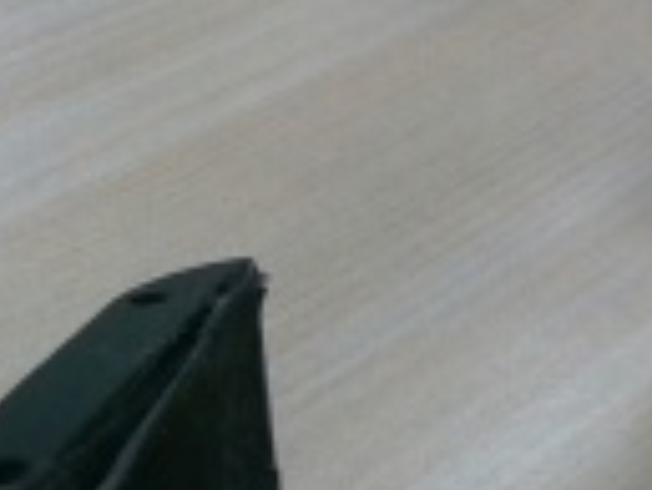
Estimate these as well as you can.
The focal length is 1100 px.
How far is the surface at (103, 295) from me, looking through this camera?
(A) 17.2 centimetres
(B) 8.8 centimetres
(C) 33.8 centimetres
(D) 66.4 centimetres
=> A
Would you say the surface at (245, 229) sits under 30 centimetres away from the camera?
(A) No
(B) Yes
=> B
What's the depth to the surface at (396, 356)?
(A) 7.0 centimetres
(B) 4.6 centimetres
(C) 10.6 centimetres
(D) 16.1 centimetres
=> D
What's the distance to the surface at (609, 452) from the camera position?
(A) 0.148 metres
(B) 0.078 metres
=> A
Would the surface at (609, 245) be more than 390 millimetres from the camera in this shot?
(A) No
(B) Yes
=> A
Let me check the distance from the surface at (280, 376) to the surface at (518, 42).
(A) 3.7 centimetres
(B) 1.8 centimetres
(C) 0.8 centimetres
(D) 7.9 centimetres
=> D
